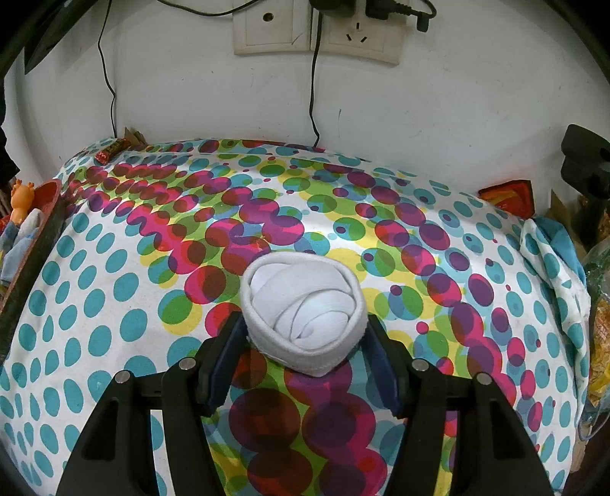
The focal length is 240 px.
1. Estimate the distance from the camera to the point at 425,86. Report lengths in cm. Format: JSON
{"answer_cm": 15.8}
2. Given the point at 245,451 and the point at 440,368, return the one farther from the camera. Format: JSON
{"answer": "point at 440,368"}
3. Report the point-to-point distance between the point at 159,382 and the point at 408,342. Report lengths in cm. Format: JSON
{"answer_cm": 12.5}
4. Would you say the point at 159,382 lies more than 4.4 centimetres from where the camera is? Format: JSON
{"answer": true}
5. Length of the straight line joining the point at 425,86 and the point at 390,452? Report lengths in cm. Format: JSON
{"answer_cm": 28.4}
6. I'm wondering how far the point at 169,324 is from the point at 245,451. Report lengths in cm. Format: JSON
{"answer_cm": 8.5}
